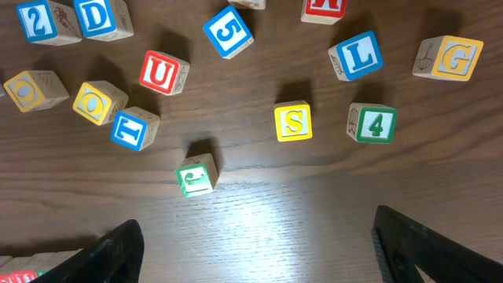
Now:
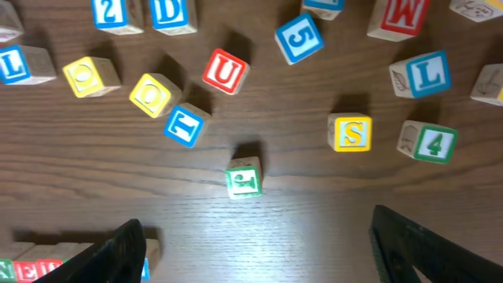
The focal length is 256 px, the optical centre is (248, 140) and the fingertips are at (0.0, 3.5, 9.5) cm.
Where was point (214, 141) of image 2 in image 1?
[166, 142]
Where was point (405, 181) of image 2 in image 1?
[358, 164]
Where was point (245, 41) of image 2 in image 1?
[182, 39]
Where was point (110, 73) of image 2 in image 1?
[54, 85]
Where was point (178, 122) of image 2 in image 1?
[123, 127]
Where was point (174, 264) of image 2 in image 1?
[146, 264]
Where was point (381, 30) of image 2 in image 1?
[307, 15]
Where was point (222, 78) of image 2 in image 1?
[157, 79]
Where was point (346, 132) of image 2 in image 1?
[287, 122]
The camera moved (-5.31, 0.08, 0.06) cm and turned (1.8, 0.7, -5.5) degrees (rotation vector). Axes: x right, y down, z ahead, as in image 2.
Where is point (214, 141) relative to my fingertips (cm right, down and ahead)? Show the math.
In image 1: (166, 142)
Lens distortion: small
With the camera's turn undone = (166, 142) rotated by (-1.8, -0.7, 5.5) degrees = (162, 142)
Disparity in x = 162 - 214 = -52 px
Pixels from centre = 162 - 248 = -86 px
Depth = (focal length * move right - pixels from centre * move ahead) / disparity = (256 * (-5.31) - (-86) * 0.06) / (-52) = (-1359.36 - (-5.16)) / (-52) = -1354.2 / (-52) = 26.0 cm
Right of the camera = (x - centre x) * depth / focal length = (214 - 248) * 26.0 / 256 = -3.5 cm
Down from the camera = (y - centre y) * depth / focal length = (141 - 140) * 26.0 / 256 = 0.1 cm
Offset = (right, down, depth) - fingertips = (-3.5, 0.1, 26.0) - (0.0, 3.5, 9.5) = (-3.5, -3.4, 16.5) cm
Would closing now pinch that exact spot? no
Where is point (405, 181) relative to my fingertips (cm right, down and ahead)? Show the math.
In image 1: (358, 164)
Lens distortion: small
With the camera's turn undone = (358, 164) rotated by (-1.8, -0.7, 5.5) degrees = (352, 182)
Disparity in x = 352 - 405 = -53 px
Pixels from centre = 352 - 248 = 104 px
Depth = (focal length * move right - pixels from centre * move ahead) / disparity = (256 * (-5.31) - 104 * 0.06) / (-53) = (-1359.36 - 6.24) / (-53) = -1365.6 / (-53) = 25.8 cm
Right of the camera = (x - centre x) * depth / focal length = (405 - 248) * 25.8 / 256 = 15.8 cm
Down from the camera = (y - centre y) * depth / focal length = (181 - 140) * 25.8 / 256 = 4.1 cm
Offset = (right, down, depth) - fingertips = (15.8, 4.1, 25.8) - (0.0, 3.5, 9.5) = (15.8, 0.6, 16.3) cm
Would closing now pinch that exact spot? no
